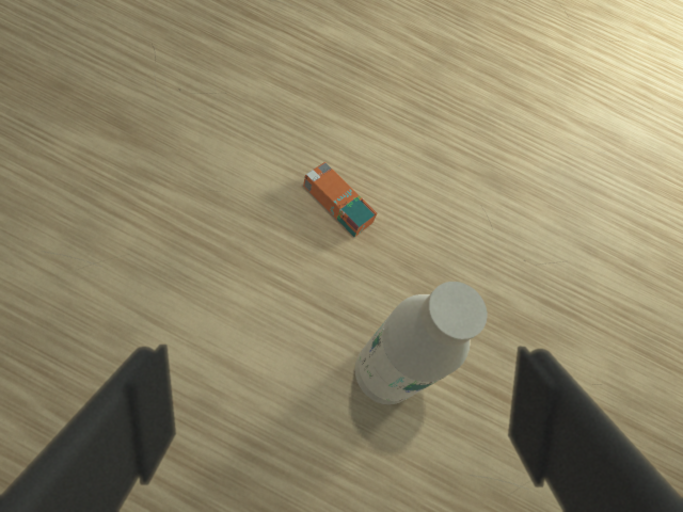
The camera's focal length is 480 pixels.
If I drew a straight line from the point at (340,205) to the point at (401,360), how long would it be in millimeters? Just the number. 167
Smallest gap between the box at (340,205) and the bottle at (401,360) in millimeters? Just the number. 89
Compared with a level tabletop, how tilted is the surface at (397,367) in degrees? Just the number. 90
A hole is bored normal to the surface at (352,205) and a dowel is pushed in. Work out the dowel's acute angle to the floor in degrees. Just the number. 90
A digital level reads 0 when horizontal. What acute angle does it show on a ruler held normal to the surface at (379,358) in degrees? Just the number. 0
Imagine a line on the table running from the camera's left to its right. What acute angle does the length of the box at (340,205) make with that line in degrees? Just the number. 46
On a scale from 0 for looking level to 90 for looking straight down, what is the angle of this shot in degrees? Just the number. 62
